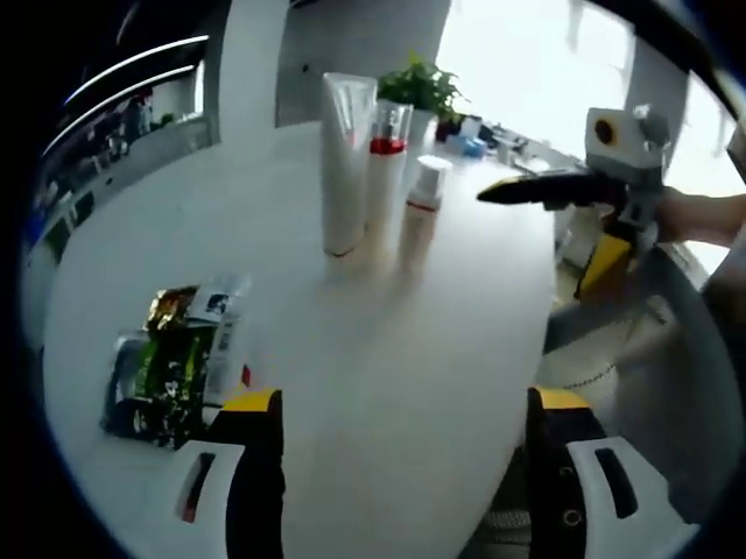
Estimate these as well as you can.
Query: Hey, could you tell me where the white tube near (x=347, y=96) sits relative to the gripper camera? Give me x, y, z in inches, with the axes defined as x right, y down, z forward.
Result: (-1.3, -5.1, 5.1)
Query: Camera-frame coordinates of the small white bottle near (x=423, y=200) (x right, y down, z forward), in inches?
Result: (0.9, -2.9, 8.0)
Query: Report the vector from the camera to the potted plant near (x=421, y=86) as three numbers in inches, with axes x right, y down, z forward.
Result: (3.7, -29.7, 27.8)
